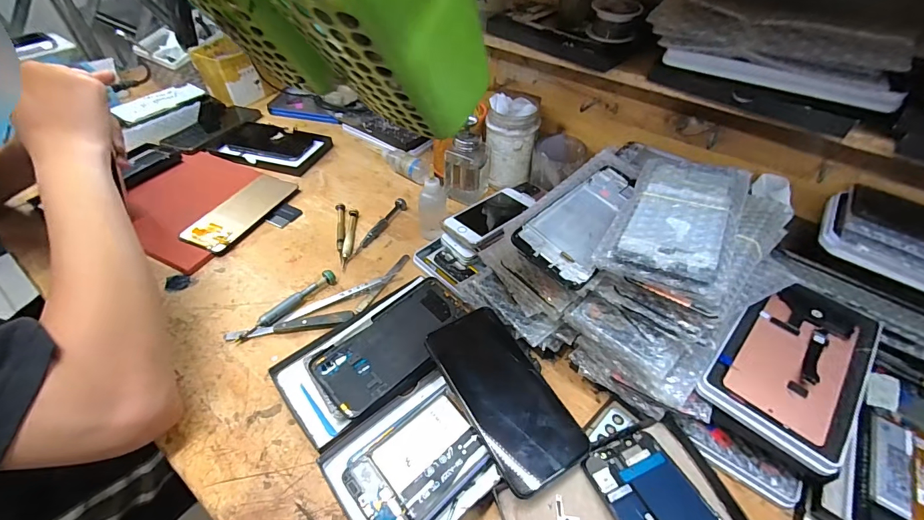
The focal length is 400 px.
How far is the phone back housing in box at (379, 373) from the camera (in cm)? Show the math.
Opposite edges: (291, 412), (459, 297)
True size parallel to the image plane ≈ 20.5 cm
Apparent size = sqrt((459 - 291)^2 + (412 - 297)^2) = 204 px
Depth = focal length * true size / apparent size = 400 * 20.5 / 204 = 40.2 cm
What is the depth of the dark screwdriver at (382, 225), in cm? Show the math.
Opposite edges: (350, 257), (406, 202)
True size parallel to the image plane ≈ 10.8 cm
Apparent size = sqrt((406 - 350)^2 + (257 - 202)^2) = 78 px
Depth = focal length * true size / apparent size = 400 * 10.8 / 78 = 55.4 cm
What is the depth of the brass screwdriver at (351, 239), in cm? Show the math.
Opposite edges: (354, 209), (344, 269)
True size parallel to the image plane ≈ 8.3 cm
Apparent size = sqrt((354 - 344)^2 + (269 - 209)^2) = 61 px
Depth = focal length * true size / apparent size = 400 * 8.3 / 61 = 54.4 cm
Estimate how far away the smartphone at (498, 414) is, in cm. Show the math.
Opposite edges: (459, 317), (555, 477)
True size parallel to the image plane ≈ 16.1 cm
Apparent size = sqrt((555 - 459)^2 + (477 - 317)^2) = 187 px
Depth = focal length * true size / apparent size = 400 * 16.1 / 187 = 34.4 cm
